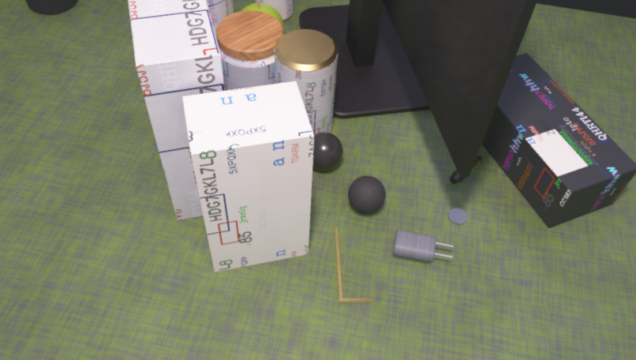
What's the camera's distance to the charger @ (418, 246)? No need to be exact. 57 cm
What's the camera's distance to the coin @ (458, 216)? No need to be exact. 61 cm
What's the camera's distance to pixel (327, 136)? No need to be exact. 62 cm
